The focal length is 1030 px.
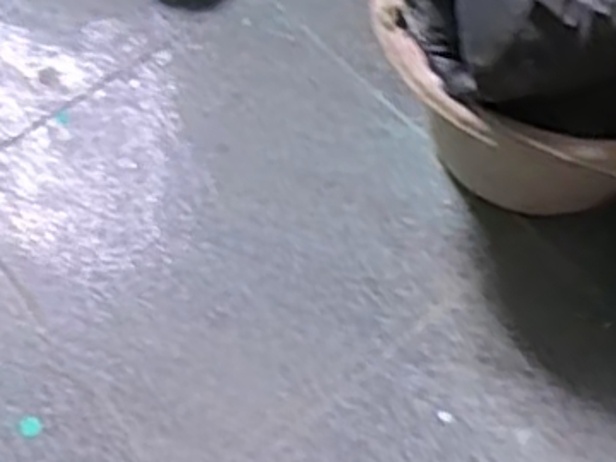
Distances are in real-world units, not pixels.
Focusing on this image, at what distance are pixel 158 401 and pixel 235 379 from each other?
0.05 metres

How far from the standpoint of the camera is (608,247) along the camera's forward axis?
71.1 centimetres

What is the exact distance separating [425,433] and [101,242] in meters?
0.26

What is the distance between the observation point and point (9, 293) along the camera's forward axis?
71.2 centimetres

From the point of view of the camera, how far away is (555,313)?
70.2cm

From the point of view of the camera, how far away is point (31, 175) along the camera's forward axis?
2.493 ft

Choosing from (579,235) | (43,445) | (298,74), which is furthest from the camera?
(298,74)

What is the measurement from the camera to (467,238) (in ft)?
2.41

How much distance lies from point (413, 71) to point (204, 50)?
25.2cm

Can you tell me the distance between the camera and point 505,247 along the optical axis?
727mm

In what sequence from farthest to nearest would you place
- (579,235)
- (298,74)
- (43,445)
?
1. (298,74)
2. (579,235)
3. (43,445)

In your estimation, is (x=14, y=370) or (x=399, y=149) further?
(x=399, y=149)

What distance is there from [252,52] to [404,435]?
12.64 inches

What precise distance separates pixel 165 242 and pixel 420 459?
22.7 cm

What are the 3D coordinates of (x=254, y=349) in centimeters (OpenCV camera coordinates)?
(-3.6, 7.8, 69.2)

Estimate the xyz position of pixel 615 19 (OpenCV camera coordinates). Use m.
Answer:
(0.166, -0.114, 0.557)

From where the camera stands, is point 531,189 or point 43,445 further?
point 531,189

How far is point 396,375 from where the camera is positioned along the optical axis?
68.7cm

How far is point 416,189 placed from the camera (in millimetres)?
753

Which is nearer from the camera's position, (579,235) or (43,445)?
(43,445)

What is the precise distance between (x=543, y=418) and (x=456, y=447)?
0.06m

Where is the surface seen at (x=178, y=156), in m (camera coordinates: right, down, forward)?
(-0.097, -0.056, 0.767)

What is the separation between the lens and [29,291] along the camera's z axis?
2.329ft
